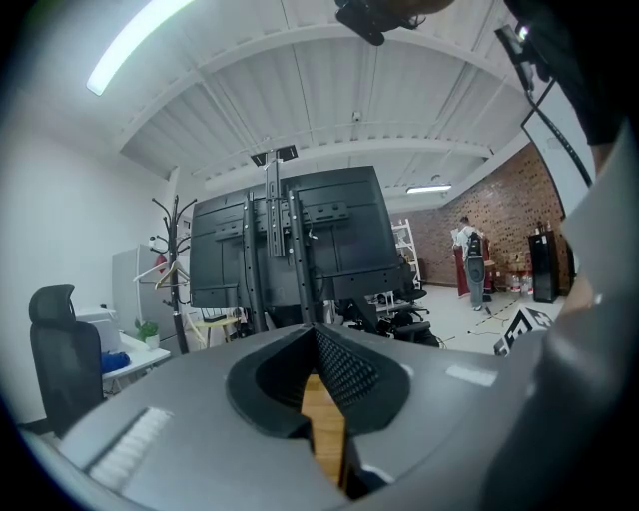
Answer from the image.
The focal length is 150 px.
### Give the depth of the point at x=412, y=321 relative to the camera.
1.10m or so.

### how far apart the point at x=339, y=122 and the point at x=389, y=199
approx 2.60m

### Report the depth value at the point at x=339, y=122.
1.50m, roughly.

